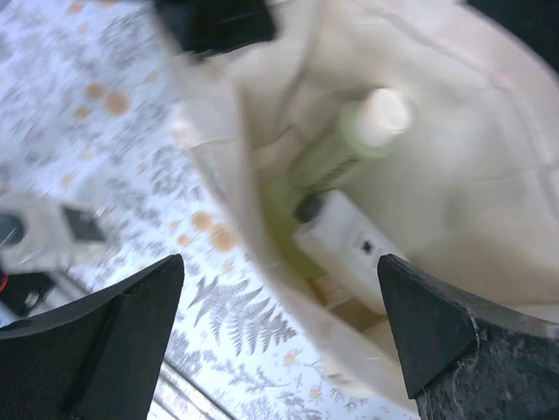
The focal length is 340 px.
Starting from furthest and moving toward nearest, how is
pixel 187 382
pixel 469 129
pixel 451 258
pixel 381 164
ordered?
pixel 187 382 → pixel 381 164 → pixel 451 258 → pixel 469 129

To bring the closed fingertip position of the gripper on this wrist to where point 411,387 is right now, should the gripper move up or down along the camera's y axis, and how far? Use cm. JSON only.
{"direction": "down", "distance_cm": 3.8}

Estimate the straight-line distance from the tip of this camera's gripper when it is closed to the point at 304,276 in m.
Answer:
0.30

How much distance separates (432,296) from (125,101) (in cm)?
54.2

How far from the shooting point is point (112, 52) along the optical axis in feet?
1.72

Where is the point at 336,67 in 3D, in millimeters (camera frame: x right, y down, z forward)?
(54, -146, 341)

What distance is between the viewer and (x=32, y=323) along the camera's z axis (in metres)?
0.07

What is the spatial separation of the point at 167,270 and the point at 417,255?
368 mm

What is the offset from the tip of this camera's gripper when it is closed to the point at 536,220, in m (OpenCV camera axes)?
(0.190, -0.013, 0.103)

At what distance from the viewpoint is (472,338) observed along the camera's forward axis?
7.5 centimetres

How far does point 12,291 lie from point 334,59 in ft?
1.73

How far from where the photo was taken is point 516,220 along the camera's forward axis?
274 millimetres

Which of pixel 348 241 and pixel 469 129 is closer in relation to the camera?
pixel 469 129

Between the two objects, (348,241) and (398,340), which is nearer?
(398,340)

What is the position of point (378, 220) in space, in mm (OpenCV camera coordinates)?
(123, 8, 439)

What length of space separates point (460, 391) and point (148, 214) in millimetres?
483

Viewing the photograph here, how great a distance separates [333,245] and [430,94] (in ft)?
0.65

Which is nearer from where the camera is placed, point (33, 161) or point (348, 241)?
point (348, 241)

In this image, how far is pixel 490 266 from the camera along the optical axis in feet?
1.04

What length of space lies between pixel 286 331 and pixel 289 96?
1.027ft

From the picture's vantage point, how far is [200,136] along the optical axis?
216mm

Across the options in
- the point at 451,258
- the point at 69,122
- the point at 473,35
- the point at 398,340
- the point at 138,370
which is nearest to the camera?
the point at 138,370

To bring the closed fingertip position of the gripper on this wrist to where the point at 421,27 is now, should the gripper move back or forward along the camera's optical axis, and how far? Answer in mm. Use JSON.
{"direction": "forward", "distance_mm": 105}

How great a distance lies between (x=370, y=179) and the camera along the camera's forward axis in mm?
430

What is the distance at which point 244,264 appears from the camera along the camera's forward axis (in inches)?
19.37

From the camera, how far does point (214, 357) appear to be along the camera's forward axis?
47.8 cm

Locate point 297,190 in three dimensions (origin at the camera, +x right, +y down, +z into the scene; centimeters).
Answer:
(1.9, -3.0, 43.9)
